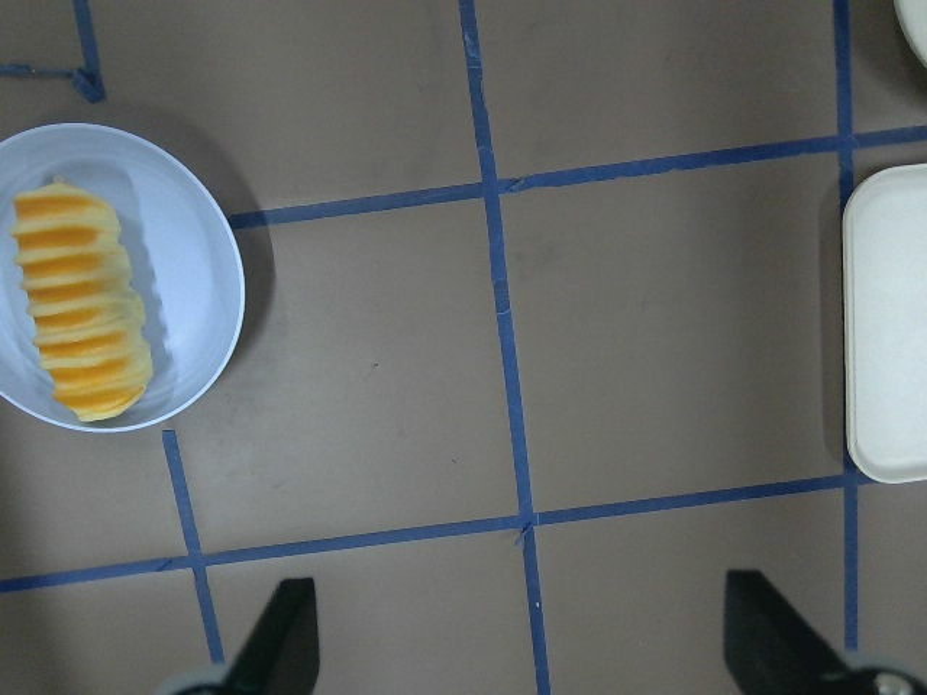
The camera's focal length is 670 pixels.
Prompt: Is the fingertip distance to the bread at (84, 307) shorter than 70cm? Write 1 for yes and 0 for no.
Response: 1

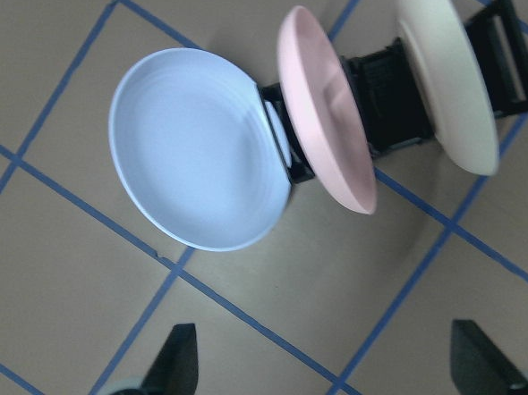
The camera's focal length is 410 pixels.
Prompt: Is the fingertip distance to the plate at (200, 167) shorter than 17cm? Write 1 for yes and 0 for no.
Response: 0

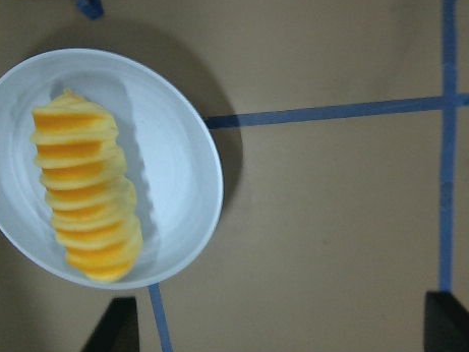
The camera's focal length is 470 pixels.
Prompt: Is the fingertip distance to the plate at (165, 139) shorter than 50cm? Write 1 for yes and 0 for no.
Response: 1

